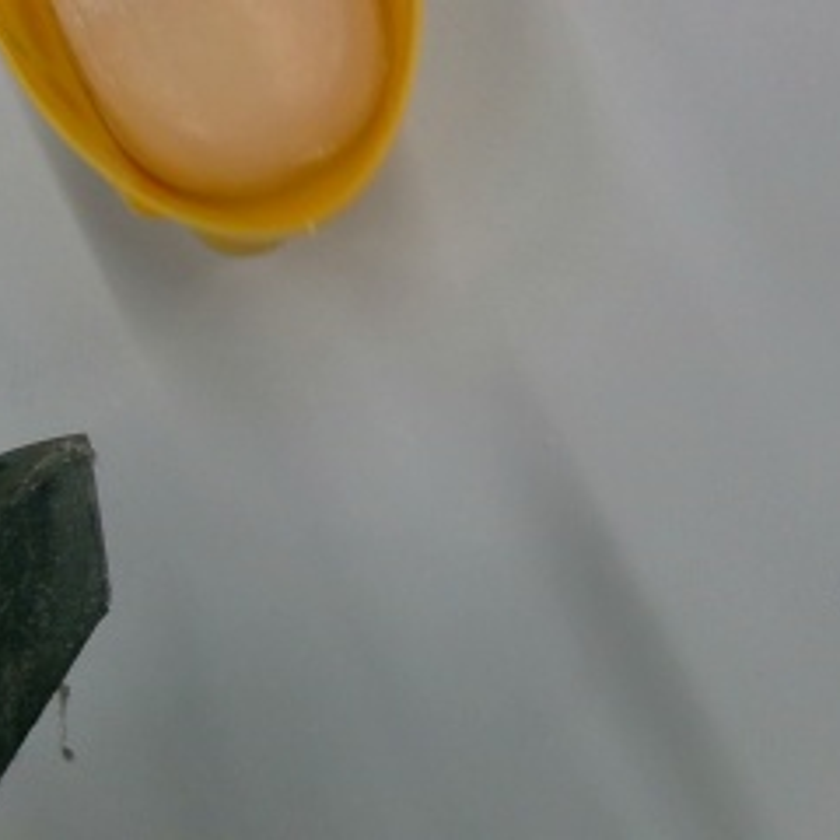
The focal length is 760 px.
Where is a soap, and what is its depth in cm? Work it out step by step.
Pixel: (232, 82)
Endpoints: (96, 98), (376, 98)
Apparent span = 376 - 96 = 280 px
Physical span ~ 4.9 cm
Depth = focal length * physical span / apparent span = 760 * 4.9 / 280 = 13.3 cm
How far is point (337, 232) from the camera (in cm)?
17.6
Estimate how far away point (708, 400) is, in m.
0.17
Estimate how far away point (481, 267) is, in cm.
17.3
